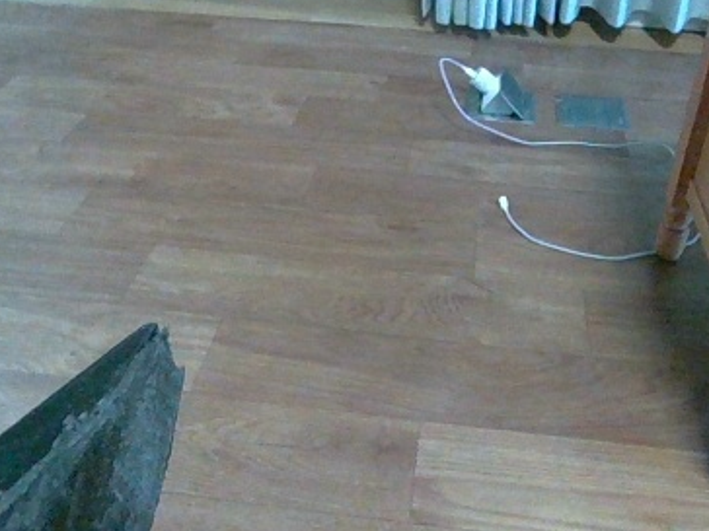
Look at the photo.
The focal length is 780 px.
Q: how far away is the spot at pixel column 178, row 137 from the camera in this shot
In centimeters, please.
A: 126.0 centimeters
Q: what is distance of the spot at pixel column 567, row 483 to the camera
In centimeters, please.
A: 73.8 centimeters
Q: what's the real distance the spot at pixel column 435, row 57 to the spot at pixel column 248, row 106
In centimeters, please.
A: 40.9 centimeters
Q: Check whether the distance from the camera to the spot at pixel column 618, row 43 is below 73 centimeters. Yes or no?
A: no
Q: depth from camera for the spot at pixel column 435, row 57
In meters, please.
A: 1.519 meters
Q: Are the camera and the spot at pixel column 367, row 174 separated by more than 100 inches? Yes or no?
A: no
